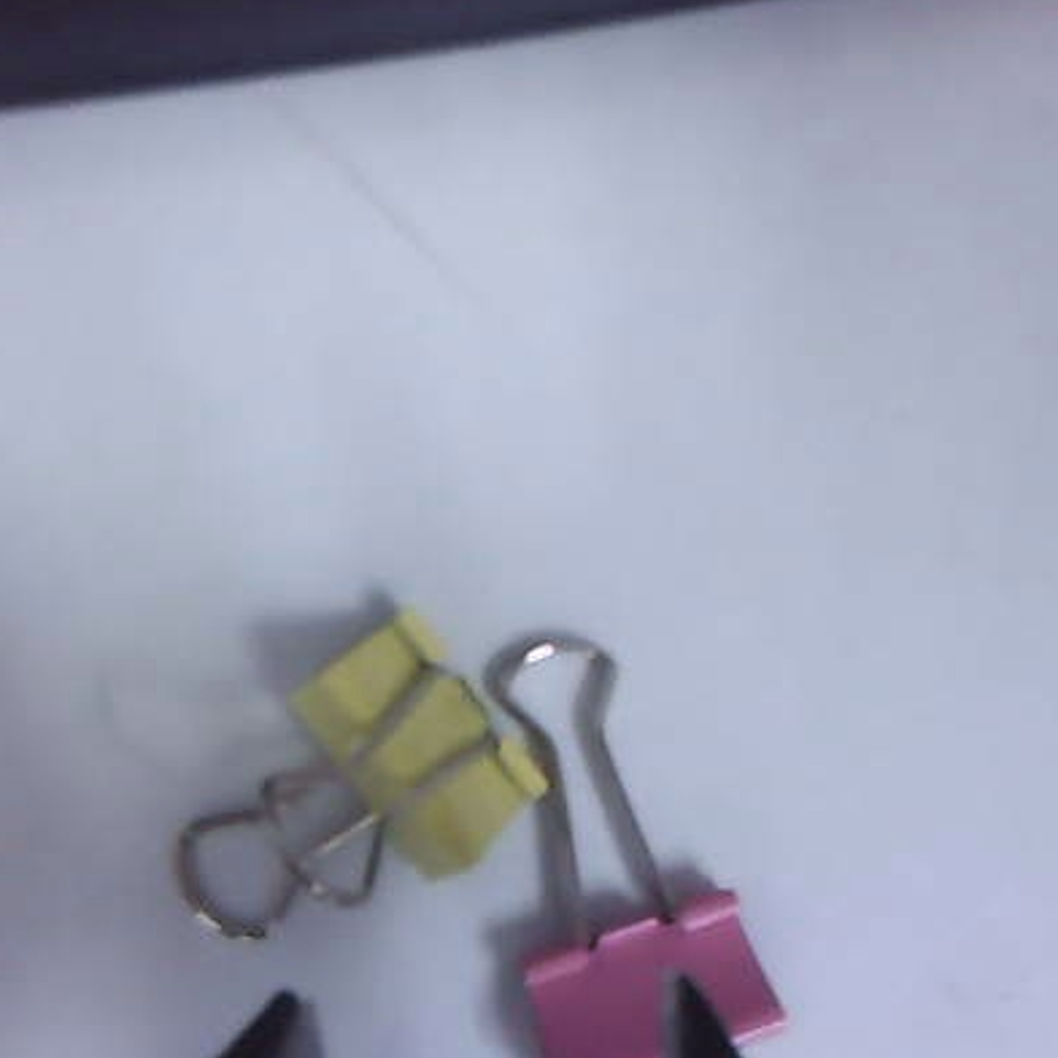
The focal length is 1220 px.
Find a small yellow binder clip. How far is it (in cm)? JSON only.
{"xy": [441, 784], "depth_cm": 12.7}
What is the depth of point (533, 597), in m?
0.14
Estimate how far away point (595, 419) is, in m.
0.14
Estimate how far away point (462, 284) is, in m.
0.14
